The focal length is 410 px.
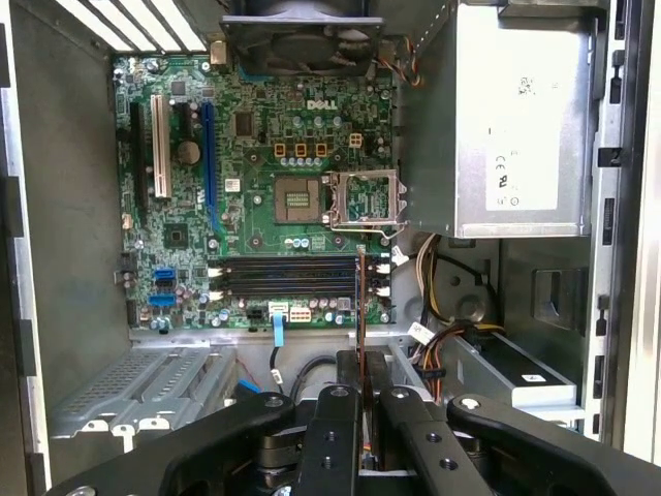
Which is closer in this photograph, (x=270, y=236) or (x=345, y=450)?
(x=345, y=450)

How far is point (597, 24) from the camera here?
223 mm

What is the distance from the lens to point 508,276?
1.233 ft

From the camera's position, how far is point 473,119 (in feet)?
0.75

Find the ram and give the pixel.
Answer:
(362,300)

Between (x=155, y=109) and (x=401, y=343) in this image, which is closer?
(x=155, y=109)

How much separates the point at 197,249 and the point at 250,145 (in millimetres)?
106

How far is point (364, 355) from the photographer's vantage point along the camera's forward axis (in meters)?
0.16

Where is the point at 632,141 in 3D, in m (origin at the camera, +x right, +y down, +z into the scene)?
(0.166, -0.062, 0.222)

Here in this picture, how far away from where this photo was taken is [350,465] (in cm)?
7.8

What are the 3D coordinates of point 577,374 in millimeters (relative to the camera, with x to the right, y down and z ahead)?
(152, 75, 250)

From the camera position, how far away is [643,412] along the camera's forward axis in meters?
0.23

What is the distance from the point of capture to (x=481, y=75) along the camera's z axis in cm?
22.7

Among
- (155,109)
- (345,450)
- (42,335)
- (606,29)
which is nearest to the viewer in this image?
(345,450)

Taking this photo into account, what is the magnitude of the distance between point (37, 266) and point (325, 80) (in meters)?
0.26

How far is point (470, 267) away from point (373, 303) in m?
0.10

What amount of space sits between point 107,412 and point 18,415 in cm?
4.8

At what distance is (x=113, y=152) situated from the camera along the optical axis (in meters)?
0.36
